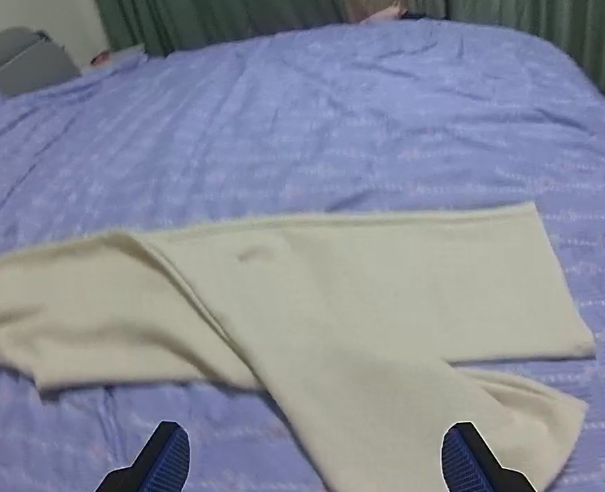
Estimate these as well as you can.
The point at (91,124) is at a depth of 1067 mm.
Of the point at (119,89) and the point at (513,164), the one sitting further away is the point at (119,89).
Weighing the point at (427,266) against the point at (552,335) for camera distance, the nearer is the point at (552,335).
